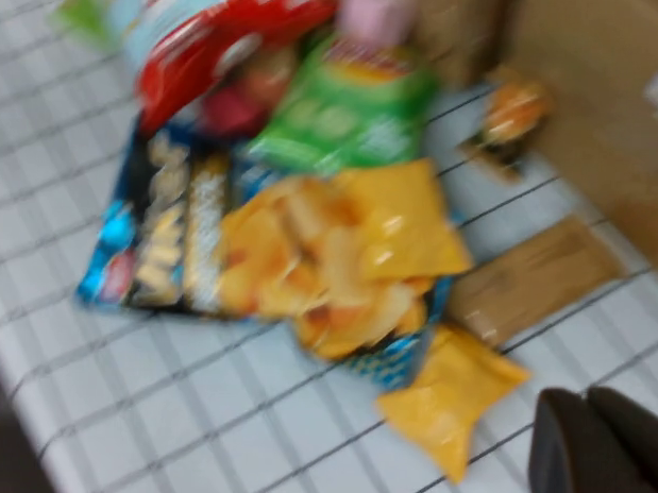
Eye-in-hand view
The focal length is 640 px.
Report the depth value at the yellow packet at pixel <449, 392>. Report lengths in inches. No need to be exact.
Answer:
Maybe 16 inches.
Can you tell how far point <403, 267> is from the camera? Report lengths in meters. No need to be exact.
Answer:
Roughly 0.41 meters from the viewpoint.
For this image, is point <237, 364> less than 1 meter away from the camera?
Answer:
Yes.
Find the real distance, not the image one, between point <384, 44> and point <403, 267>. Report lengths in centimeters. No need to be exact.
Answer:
My estimate is 20 centimeters.
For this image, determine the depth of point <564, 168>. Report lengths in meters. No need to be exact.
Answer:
The depth is 0.50 meters.
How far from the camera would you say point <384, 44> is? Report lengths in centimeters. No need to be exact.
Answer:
Approximately 51 centimeters.
